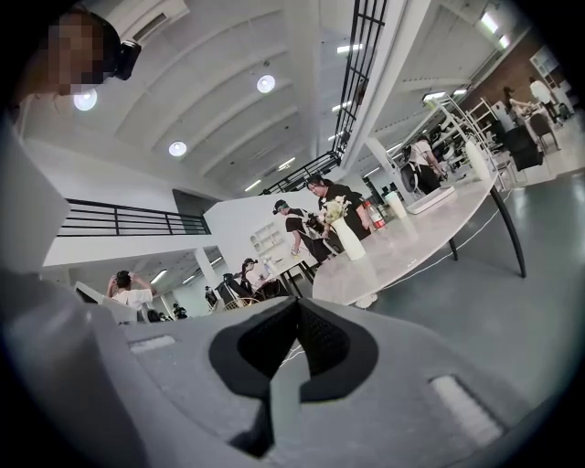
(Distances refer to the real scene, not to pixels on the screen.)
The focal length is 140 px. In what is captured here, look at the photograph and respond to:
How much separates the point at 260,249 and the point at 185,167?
516.3 centimetres

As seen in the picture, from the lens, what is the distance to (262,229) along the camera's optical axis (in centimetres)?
431.5

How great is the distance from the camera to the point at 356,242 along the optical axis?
0.700 meters

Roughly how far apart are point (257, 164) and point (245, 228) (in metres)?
4.986

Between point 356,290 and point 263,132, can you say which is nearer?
point 356,290

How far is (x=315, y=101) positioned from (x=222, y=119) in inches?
149.11

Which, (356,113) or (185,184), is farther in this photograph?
(185,184)

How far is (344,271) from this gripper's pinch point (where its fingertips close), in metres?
0.635

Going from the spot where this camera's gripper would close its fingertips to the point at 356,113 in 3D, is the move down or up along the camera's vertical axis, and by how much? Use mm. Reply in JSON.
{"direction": "up", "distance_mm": 3536}

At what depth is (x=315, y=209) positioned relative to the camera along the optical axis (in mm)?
4104

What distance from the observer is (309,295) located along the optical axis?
2555mm

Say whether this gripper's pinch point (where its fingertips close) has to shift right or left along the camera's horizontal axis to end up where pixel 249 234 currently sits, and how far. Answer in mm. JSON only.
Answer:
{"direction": "left", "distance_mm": 1514}

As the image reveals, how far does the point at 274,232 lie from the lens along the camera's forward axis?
4.253 metres

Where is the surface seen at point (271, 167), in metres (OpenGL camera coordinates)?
(-1.534, 4.061, -8.447)

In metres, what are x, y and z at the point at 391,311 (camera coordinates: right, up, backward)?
(0.882, -0.744, -1.018)

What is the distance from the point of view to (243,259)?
4467 mm

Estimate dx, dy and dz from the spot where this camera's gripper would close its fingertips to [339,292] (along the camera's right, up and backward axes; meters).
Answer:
(0.174, -0.182, -0.384)

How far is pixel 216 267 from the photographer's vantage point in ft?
21.454

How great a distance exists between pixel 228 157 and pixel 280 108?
3.401 m

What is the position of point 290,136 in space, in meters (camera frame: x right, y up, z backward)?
(-0.302, 5.195, -6.817)

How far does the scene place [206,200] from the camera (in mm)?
6235

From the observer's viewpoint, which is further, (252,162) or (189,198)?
(252,162)

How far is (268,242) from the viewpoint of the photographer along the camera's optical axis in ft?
14.076

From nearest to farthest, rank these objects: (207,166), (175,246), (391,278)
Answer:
(391,278) < (175,246) < (207,166)

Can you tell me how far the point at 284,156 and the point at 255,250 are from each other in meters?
6.489

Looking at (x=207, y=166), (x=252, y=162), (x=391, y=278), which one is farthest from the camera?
(x=252, y=162)

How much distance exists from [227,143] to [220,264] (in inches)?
232.41
